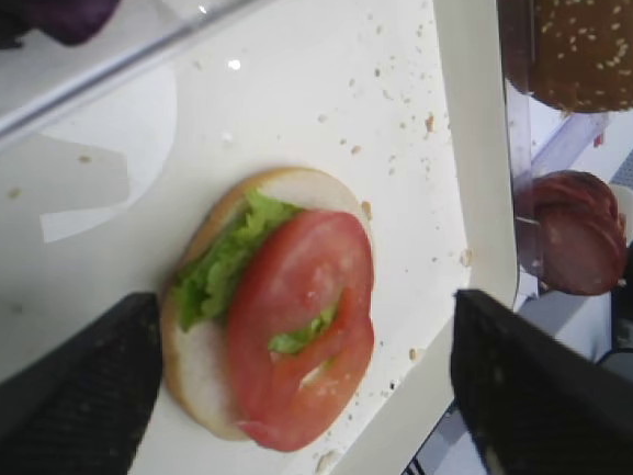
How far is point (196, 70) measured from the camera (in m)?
0.15

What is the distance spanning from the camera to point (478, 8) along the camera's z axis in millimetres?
217

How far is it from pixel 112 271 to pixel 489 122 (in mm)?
180

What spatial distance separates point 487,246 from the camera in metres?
0.30

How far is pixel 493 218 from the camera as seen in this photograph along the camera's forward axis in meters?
0.28

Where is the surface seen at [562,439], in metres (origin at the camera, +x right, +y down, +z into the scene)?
(0.034, 0.028, 0.077)

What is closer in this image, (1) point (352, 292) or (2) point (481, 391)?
(2) point (481, 391)

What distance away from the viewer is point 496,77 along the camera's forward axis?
0.23 metres

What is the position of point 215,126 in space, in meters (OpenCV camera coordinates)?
(-0.031, -0.034, 0.161)

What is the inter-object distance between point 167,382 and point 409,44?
15.8 cm

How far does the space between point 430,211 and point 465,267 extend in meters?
0.06

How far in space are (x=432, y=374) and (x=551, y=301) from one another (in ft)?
0.72

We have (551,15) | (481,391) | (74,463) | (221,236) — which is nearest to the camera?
(74,463)

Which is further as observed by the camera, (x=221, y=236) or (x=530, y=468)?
(x=221, y=236)

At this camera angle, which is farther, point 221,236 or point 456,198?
point 456,198

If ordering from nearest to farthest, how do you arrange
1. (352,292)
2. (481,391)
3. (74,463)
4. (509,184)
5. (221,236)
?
(74,463), (481,391), (221,236), (352,292), (509,184)

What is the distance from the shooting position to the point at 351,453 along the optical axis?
0.27m

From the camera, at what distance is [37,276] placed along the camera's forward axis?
136 mm

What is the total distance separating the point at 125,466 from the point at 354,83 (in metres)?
0.15

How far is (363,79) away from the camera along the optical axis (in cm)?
20.4

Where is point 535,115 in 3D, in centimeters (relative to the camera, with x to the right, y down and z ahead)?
(13.4, -7.5, 33.0)

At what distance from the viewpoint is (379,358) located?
0.27 meters

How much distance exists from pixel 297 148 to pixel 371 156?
4.4cm
